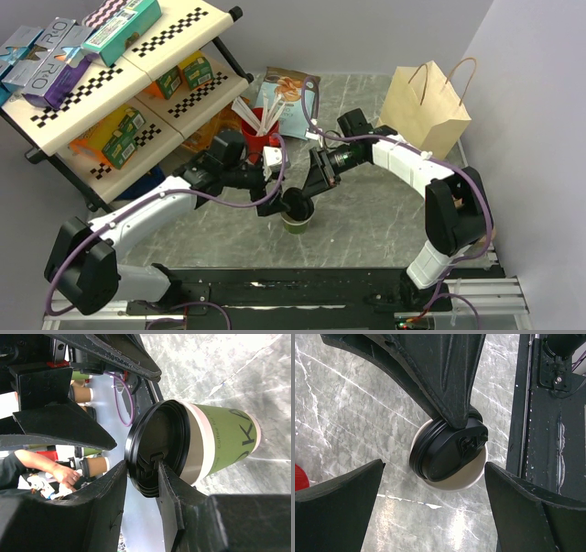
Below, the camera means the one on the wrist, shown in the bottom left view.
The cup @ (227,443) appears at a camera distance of 16.2 cm.
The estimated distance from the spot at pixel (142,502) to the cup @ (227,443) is 40.5 cm.
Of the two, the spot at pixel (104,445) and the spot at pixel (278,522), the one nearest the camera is the spot at pixel (278,522).
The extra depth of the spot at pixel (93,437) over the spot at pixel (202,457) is 2.7 cm.
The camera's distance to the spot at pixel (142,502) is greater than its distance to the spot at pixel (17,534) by 48.3 cm.
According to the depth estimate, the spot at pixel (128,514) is 63.9 cm from the camera.
